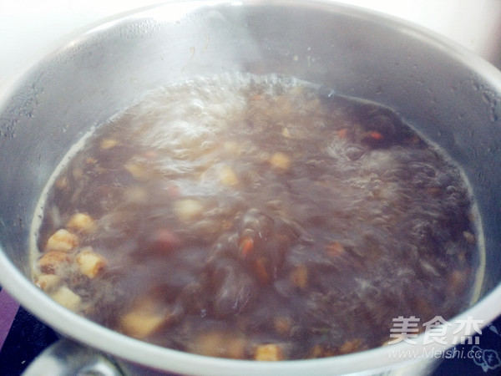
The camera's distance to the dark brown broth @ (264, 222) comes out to 0.306 metres.
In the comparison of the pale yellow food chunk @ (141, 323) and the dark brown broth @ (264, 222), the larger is the dark brown broth.
